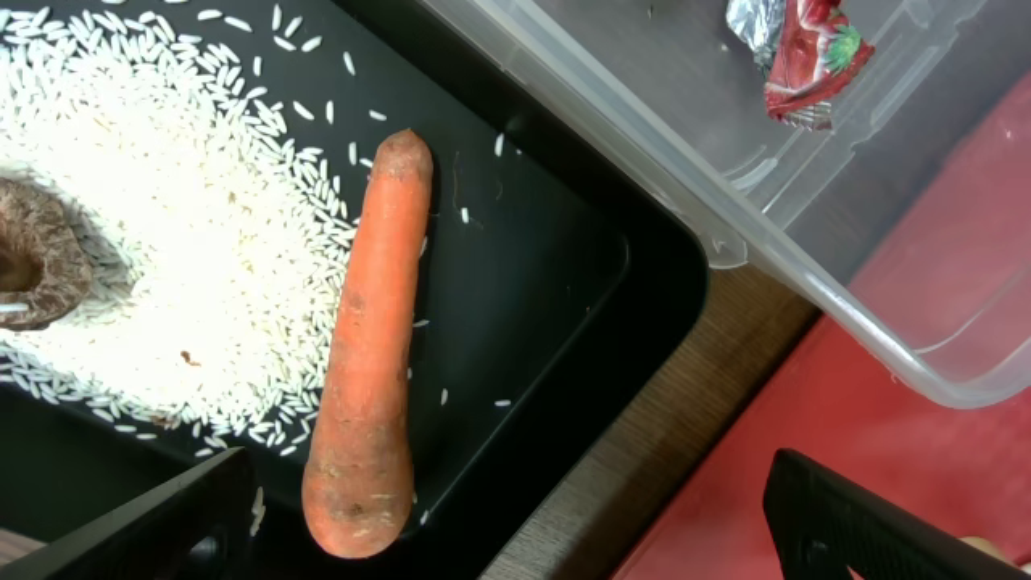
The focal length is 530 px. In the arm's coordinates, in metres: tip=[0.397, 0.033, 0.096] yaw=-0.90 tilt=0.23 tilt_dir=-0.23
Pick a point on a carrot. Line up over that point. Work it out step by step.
Carrot: at (356, 492)
Spot straight below the gripper: (464, 296)
Offset right in the image ~ -0.039 m
Offset up in the image ~ -0.055 m
Image right, in the arm's axes = (cos(yaw), sin(yaw)) = (cos(-0.90), sin(-0.90)) = (0.622, -0.783)
Image up, in the arm's axes = (-sin(yaw), cos(yaw)) = (0.783, 0.622)
Move = offset right * image right + offset up * image up = -0.039 * (0.622, -0.783) + (-0.055) * (0.783, 0.622) = (-0.067, -0.004) m
Target = tip + move = (0.397, 0.033) + (-0.067, -0.004) = (0.330, 0.029) m
Distance to move = sqrt((-0.067)**2 + (-0.004)**2) = 0.067 m
Lined up before the move (within 0.02 m)? 0.067 >= 0.02, so no
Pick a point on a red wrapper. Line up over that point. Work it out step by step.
Red wrapper: at (825, 53)
Spot straight below the gripper: (464, 296)
Offset right in the image ~ 0.108 m
Offset up in the image ~ 0.083 m
Image right, in the arm's axes = (cos(yaw), sin(yaw)) = (cos(-0.90), sin(-0.90)) = (0.622, -0.783)
Image up, in the arm's axes = (-sin(yaw), cos(yaw)) = (0.783, 0.622)
Move = offset right * image right + offset up * image up = 0.108 * (0.622, -0.783) + 0.083 * (0.783, 0.622) = (0.132, -0.033) m
Target = tip + move = (0.397, 0.033) + (0.132, -0.033) = (0.529, 0.000) m
Distance to move = sqrt(0.132**2 + (-0.033)**2) = 0.136 m
Lined up before the move (within 0.02 m)? 0.136 >= 0.02, so no
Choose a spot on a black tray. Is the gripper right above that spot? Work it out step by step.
Black tray: at (564, 284)
Spot straight below the gripper: (464, 296)
Offset right in the image ~ 0.038 m
Offset up in the image ~ 0.003 m
Image right, in the arm's axes = (cos(yaw), sin(yaw)) = (cos(-0.90), sin(-0.90)) = (0.622, -0.783)
Image up, in the arm's axes = (-sin(yaw), cos(yaw)) = (0.783, 0.622)
Move = offset right * image right + offset up * image up = 0.038 * (0.622, -0.783) + 0.003 * (0.783, 0.622) = (0.026, -0.028) m
Target = tip + move = (0.397, 0.033) + (0.026, -0.028) = (0.423, 0.005) m
Distance to move = sqrt(0.026**2 + (-0.028)**2) = 0.038 m
Lined up (within 0.02 m)? 0.038 >= 0.02, so no
